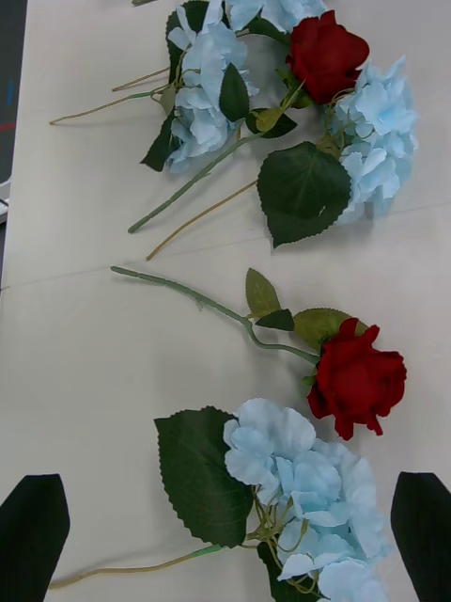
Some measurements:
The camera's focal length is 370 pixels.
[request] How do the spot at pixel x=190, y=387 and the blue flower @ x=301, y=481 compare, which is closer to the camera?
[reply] blue flower @ x=301, y=481
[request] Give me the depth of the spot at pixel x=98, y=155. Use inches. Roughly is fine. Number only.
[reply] 19
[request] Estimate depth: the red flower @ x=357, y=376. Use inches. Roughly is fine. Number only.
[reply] 10
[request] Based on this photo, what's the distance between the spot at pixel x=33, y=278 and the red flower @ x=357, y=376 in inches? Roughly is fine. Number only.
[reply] 15
